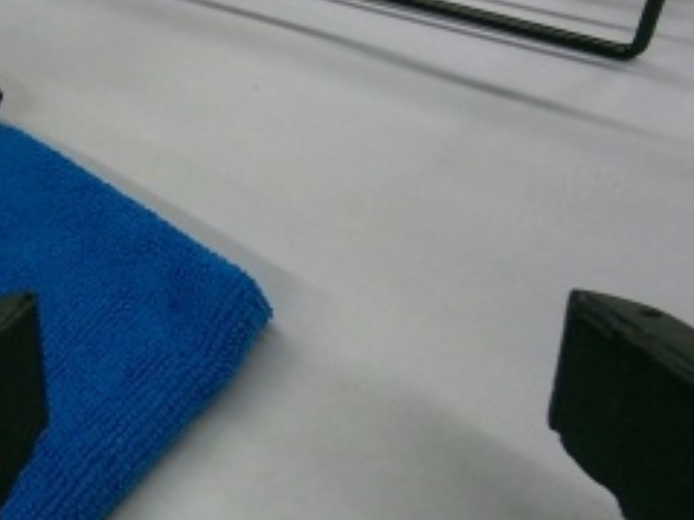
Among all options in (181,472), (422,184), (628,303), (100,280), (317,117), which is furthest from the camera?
(317,117)

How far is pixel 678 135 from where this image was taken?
0.183 meters

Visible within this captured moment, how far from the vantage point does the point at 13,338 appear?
78 millimetres

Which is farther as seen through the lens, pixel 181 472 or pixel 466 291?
pixel 466 291

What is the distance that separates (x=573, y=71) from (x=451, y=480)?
130mm

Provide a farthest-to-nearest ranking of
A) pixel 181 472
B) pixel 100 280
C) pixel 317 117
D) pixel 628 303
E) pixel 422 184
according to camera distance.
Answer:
1. pixel 317 117
2. pixel 422 184
3. pixel 100 280
4. pixel 181 472
5. pixel 628 303

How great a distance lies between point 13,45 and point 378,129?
170mm

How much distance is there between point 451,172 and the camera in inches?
7.20

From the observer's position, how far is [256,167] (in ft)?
0.633

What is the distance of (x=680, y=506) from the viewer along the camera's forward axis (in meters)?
0.079

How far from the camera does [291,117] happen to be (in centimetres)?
20.4

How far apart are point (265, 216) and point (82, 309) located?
2.26 inches

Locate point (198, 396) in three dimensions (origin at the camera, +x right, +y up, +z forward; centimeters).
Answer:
(-3.4, -3.2, 14.2)

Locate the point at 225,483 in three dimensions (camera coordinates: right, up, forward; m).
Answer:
(-0.027, -0.050, 0.136)

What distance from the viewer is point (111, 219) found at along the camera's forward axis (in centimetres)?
16.8

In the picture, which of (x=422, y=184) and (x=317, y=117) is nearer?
(x=422, y=184)

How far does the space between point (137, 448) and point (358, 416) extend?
0.050 m

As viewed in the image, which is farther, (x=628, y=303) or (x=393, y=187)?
(x=393, y=187)

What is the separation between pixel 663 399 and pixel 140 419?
0.102 meters

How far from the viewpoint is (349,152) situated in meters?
0.192

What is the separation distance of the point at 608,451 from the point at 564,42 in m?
0.152

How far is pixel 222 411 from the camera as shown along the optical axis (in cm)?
14.6

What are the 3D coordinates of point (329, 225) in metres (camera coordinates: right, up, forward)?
(-0.005, 0.010, 0.176)
